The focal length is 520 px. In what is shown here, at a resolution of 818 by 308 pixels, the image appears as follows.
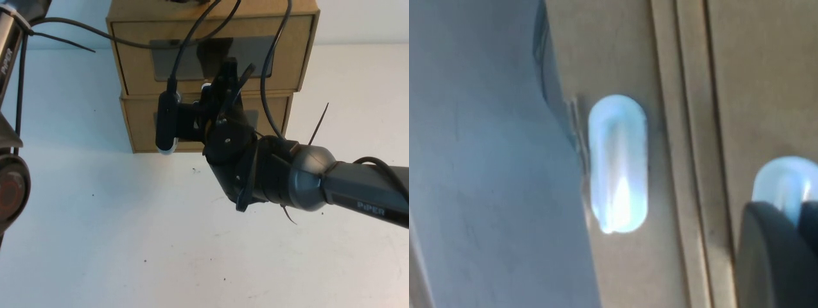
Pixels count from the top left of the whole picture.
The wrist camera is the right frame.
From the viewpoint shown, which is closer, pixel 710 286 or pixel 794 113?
pixel 794 113

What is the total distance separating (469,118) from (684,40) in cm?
7.9

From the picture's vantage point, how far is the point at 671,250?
0.465 ft

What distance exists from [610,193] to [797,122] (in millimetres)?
49

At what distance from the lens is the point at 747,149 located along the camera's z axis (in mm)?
124

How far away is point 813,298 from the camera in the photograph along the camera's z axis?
0.257 ft

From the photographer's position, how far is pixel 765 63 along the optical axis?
0.387 ft

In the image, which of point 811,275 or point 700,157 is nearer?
point 811,275

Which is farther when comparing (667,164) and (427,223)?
(427,223)

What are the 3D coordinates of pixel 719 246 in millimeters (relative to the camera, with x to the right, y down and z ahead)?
(27, 23, 136)

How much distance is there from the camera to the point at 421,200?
0.18m

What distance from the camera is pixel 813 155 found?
0.394 feet

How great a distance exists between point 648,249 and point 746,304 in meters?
0.04

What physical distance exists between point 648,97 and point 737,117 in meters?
0.02

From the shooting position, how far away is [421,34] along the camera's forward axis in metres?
0.16

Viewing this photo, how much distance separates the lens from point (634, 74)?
13.1 cm

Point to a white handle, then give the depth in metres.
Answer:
(791, 179), 0.119 metres

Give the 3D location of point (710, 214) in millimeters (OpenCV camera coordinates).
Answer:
(24, 15, 133)
